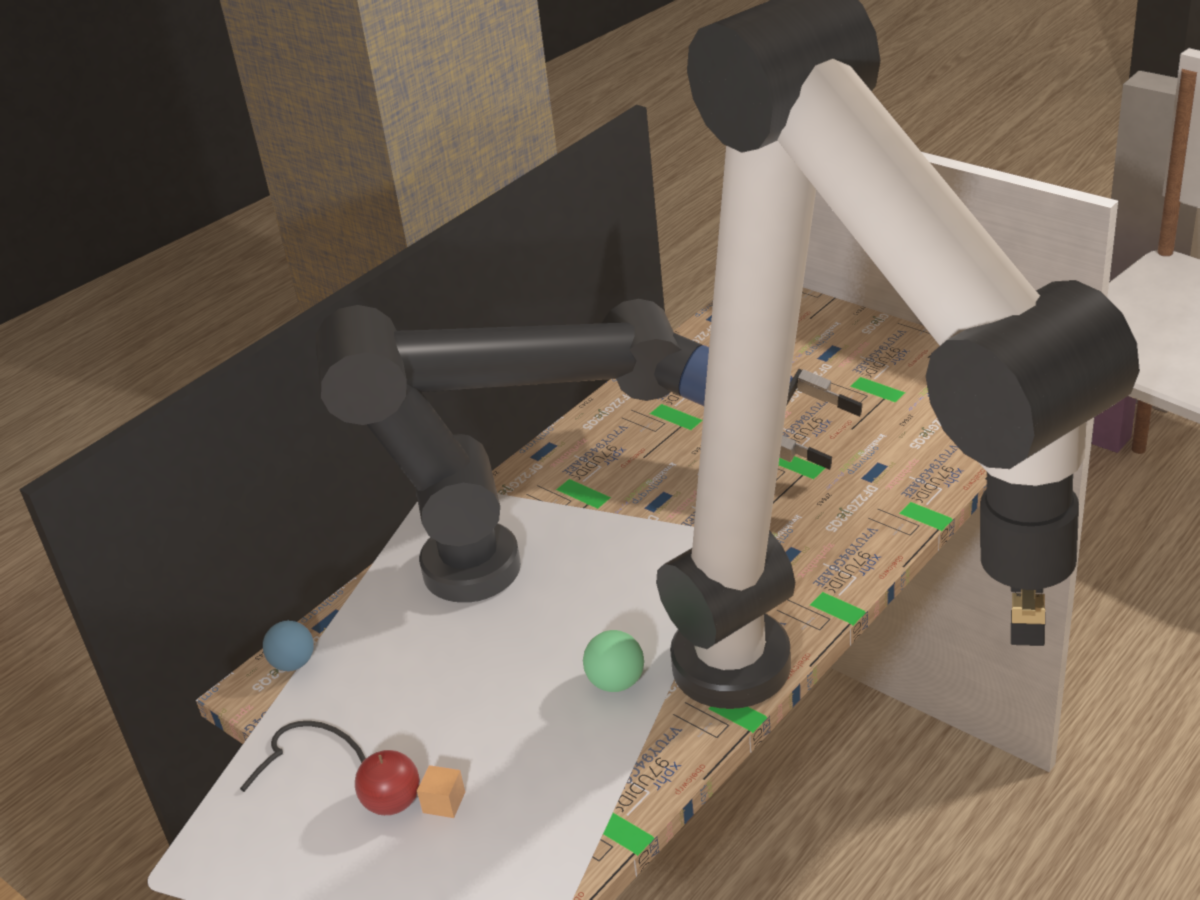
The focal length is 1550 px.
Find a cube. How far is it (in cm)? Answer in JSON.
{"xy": [441, 791], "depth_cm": 155.8}
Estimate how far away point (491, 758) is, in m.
1.632
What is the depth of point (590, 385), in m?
2.476
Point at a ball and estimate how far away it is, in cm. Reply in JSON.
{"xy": [288, 646], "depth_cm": 173.2}
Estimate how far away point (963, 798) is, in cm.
249.8
